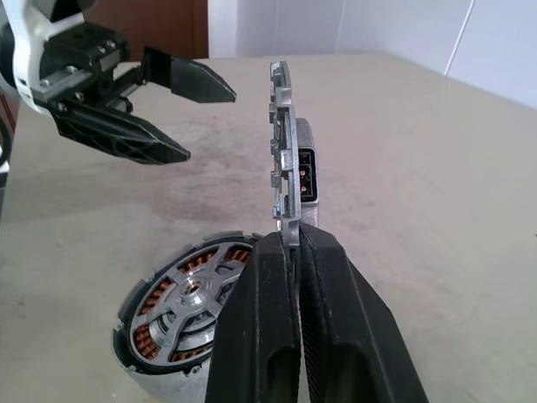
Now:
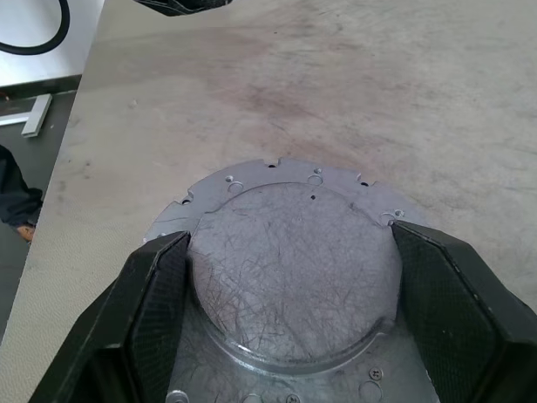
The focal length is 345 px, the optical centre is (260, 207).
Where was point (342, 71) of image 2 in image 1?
[244, 189]
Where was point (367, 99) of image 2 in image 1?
[265, 210]
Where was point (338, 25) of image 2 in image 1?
[237, 154]
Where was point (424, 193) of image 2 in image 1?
hidden
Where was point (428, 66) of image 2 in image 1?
hidden
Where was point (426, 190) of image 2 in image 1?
hidden
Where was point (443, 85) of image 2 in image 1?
hidden
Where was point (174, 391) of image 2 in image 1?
out of view
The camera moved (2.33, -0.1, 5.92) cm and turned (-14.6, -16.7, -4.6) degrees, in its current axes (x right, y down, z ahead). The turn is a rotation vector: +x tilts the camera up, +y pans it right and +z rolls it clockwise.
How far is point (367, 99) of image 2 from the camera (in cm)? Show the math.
Same point in image 1: (265, 210)
Lens distortion: small
Without the rotation = (265, 210) rotated by (14.6, 16.7, 4.6) degrees = (375, 122)
Shift in y = 122 − 99 = 23 px
Pixels from centre = 122 − 207 = -85 px
Depth = (focal length × move down − pixels from centre × move ahead) ÷ shift = (345 × (-0.1) − (-85) × 5.92) ÷ 23 = (-34.5 − (-503.2)) ÷ 23 = 468.7 ÷ 23 = 20.4 cm
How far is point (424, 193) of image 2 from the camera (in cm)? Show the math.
Same point in image 1: hidden, so can't triangulate
Depth ≈ 15.2 cm
